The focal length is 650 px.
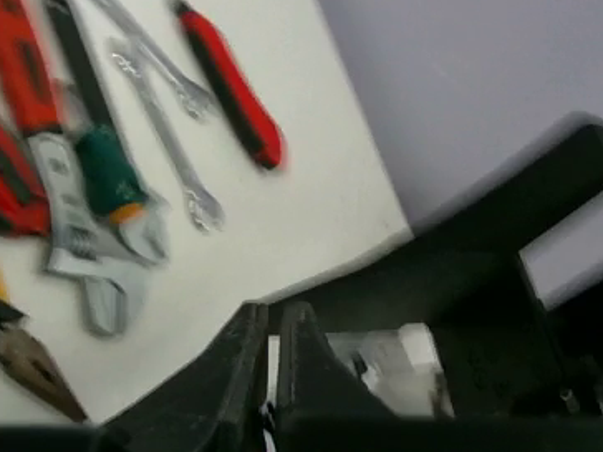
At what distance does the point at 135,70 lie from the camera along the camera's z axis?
1.499 feet

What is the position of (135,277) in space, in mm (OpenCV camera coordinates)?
(-101, 31, 392)

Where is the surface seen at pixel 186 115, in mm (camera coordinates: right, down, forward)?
(-87, -83, 491)

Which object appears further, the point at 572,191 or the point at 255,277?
the point at 255,277

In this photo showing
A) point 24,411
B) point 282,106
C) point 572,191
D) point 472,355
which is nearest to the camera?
point 572,191

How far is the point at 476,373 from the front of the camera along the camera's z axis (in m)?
0.211

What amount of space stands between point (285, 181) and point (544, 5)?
336mm

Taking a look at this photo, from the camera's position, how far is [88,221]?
37.9 cm

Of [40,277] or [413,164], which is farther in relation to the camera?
[413,164]

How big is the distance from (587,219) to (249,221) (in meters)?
0.411

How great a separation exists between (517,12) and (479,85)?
3.31 inches

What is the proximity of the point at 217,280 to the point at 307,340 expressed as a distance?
0.363 meters

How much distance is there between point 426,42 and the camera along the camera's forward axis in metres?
0.733

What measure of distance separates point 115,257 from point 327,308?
0.228 meters

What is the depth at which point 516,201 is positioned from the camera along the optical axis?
18.2 centimetres

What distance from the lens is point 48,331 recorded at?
1.146 ft

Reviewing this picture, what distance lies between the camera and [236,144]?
53.3 cm

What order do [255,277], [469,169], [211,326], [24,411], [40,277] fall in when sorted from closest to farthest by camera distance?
[24,411]
[40,277]
[211,326]
[255,277]
[469,169]

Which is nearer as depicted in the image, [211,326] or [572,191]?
[572,191]

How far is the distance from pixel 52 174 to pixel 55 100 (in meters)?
0.045

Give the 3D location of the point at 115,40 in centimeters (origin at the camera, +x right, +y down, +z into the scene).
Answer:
(-12.9, -12.8, 44.9)

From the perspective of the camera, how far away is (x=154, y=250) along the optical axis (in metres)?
0.420

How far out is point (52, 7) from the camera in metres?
0.406
